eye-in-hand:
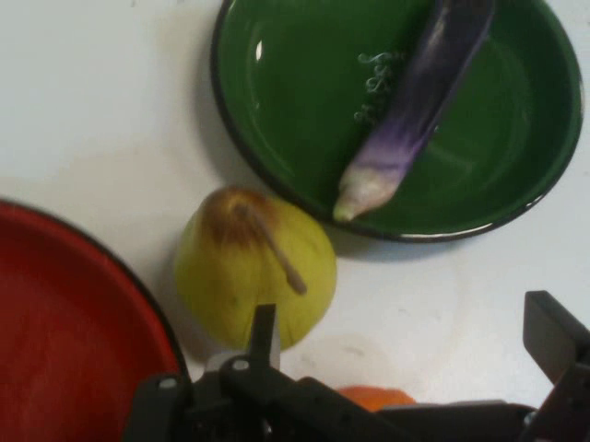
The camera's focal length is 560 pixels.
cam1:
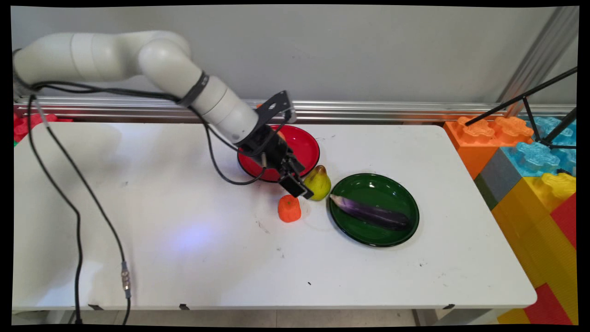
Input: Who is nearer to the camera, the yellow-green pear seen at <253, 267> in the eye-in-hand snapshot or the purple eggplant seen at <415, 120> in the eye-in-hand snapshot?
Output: the yellow-green pear
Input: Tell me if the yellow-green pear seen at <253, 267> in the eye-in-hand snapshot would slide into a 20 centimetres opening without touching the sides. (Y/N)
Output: Y
